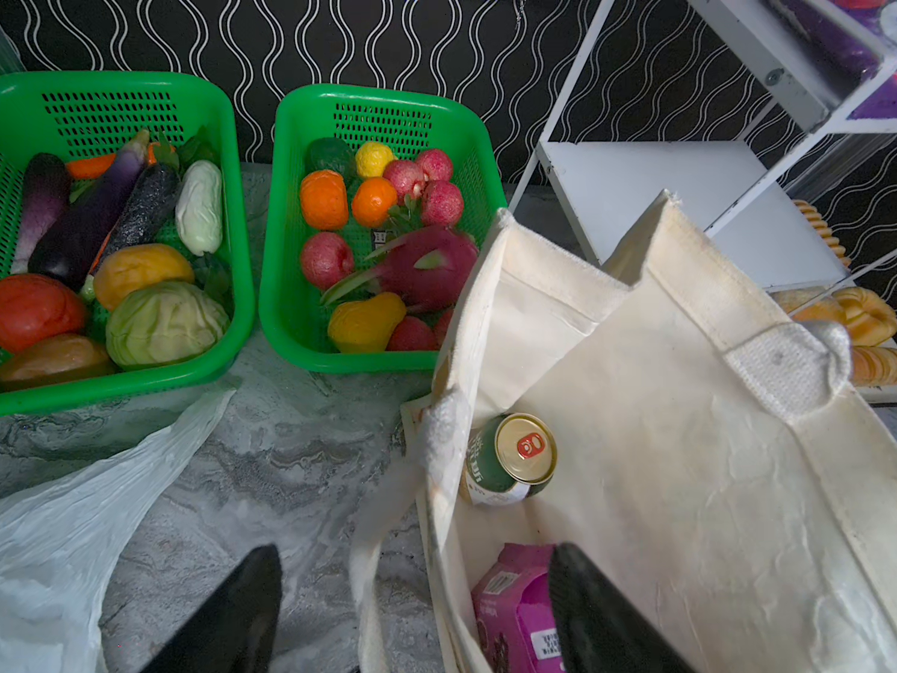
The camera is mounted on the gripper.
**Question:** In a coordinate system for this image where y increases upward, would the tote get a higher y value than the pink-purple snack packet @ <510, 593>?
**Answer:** yes

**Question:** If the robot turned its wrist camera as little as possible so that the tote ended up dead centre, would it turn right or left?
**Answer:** right

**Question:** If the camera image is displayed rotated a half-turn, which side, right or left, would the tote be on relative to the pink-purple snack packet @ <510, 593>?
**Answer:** left

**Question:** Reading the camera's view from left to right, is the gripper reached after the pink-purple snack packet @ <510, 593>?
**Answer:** no

